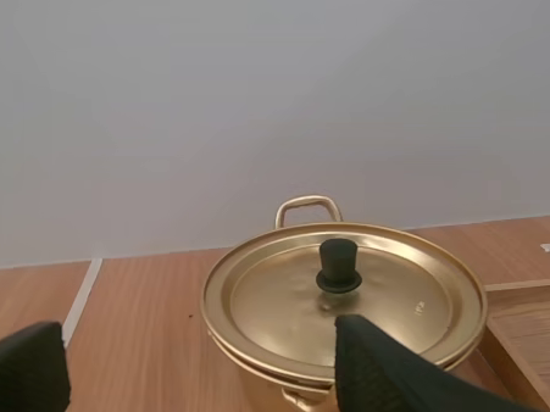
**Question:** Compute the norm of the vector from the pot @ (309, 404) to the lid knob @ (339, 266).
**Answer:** It comes to 8.4 centimeters.

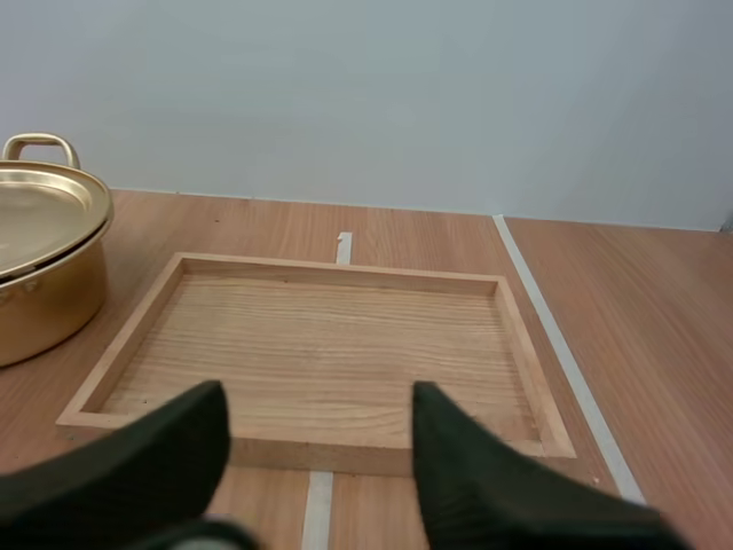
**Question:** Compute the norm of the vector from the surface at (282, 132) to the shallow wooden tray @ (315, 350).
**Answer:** It comes to 24.5 centimeters.

